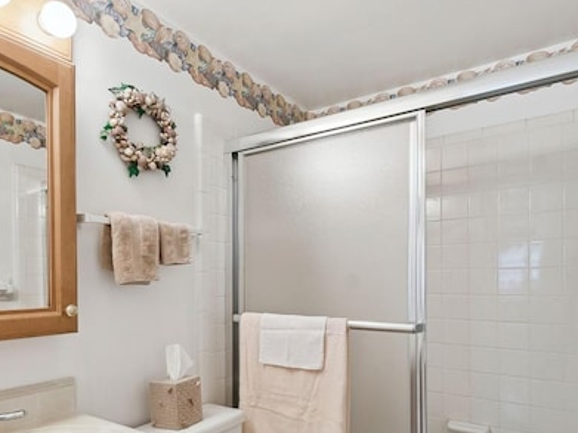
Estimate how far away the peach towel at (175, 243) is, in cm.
151.8
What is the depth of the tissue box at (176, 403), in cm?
145.5
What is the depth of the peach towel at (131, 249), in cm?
139.2
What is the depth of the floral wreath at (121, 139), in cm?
151.7
